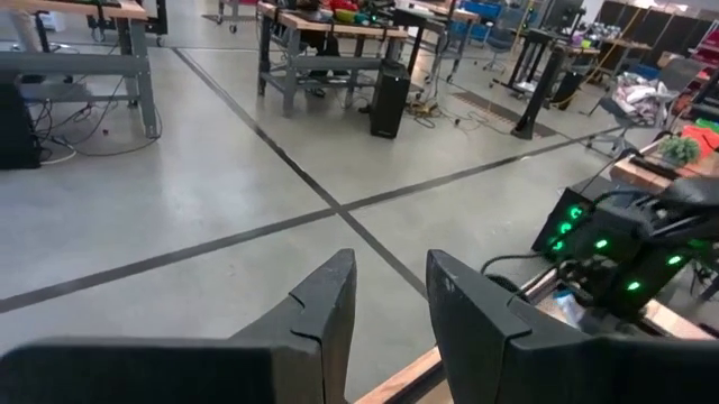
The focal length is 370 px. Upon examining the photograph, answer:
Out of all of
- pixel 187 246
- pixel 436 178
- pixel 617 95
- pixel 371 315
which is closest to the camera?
pixel 371 315

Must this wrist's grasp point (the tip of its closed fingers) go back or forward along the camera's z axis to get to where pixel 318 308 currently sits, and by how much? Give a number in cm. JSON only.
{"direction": "back", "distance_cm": 4.1}

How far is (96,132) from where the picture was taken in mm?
2601

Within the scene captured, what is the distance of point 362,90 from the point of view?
435.7 centimetres

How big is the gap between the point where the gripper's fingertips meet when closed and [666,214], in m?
0.499

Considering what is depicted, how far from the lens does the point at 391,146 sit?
3413 millimetres

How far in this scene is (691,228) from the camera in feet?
1.340

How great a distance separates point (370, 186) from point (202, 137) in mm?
1392

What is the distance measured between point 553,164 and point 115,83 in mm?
4150

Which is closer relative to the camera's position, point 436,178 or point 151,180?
point 151,180

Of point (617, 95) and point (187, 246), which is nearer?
point (187, 246)

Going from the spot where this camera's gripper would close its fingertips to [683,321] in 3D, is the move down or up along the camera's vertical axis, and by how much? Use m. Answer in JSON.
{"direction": "down", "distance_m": 0.220}

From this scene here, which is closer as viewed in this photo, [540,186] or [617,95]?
[540,186]

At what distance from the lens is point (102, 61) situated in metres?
2.288

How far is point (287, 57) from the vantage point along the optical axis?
10.791 ft

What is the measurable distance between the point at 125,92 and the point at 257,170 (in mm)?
1342

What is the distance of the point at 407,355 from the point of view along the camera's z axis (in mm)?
1585

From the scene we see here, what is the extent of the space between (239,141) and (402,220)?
147.8cm

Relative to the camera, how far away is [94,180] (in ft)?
7.100

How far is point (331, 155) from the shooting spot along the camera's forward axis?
303.4 cm

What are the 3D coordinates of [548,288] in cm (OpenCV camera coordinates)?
(37.7, 17.0, 72.9)

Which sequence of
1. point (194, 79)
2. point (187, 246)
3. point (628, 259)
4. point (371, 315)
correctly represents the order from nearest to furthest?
1. point (628, 259)
2. point (371, 315)
3. point (187, 246)
4. point (194, 79)

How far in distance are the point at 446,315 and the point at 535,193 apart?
3417mm

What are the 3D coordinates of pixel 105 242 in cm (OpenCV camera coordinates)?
(-126.3, 18.7, 177.2)

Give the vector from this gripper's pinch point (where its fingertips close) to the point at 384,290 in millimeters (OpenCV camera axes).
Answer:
(109, 421, 1773)

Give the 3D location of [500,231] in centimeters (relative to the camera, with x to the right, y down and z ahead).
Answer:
(97.7, 18.8, 255.8)

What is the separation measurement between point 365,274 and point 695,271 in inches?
85.17
